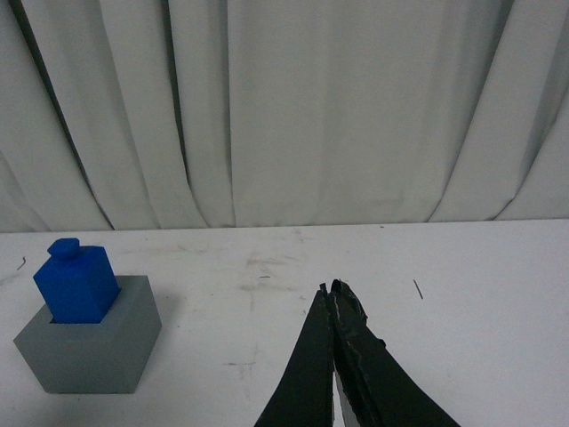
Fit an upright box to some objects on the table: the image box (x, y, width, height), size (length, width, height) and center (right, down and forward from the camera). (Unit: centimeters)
- gray block: [14, 276, 148, 117], [9.3, 8.3, 8.2], [-19.1, 12.7, 36.2] cm

